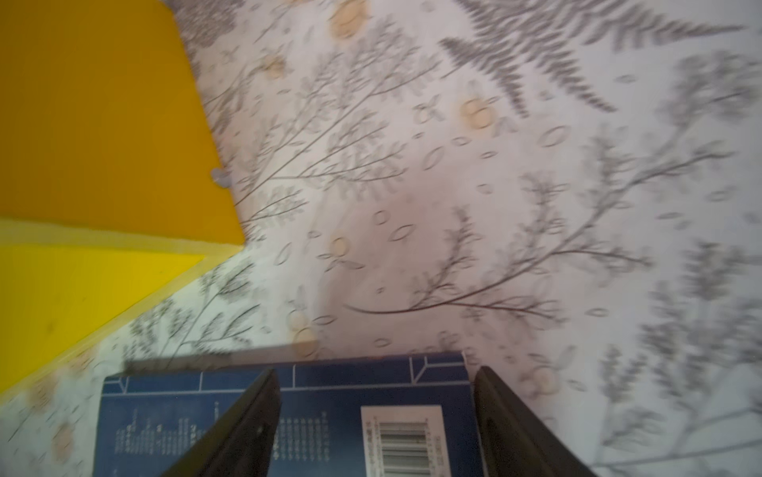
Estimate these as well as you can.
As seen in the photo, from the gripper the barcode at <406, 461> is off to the right.
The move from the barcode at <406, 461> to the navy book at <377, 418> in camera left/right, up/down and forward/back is 1.0 centimeters left, 1.1 centimeters up and 0.5 centimeters forward.
